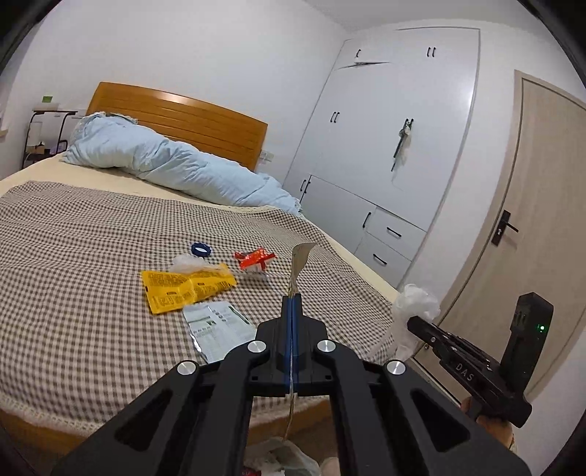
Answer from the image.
Please estimate how far the spot at (312, 305) lies from the spot at (416, 94). Report lengths in cm. Number only.
Answer: 169.1
camera to the spot at (364, 173) longer than camera to the spot at (116, 159)? Yes or no?
Answer: Yes
Relative to the camera, is the spot at (159, 90) farther off than the spot at (430, 118)? Yes or no?
Answer: Yes
Please tell me the depth of the spot at (416, 94) as seen from the camera. Report lengths in cm. Number only.
Answer: 119.8
Please tell me the depth of the spot at (154, 348) as seen from the camera. Report lengths in cm. Number only.
Answer: 25.4
The spot at (154, 348) and the spot at (364, 173): distance? Report lengths in cm. Number only.
Answer: 170.2
How far does the spot at (430, 118) sit from the spot at (159, 90)? Report lengths in cm. Number only.
Answer: 217.0
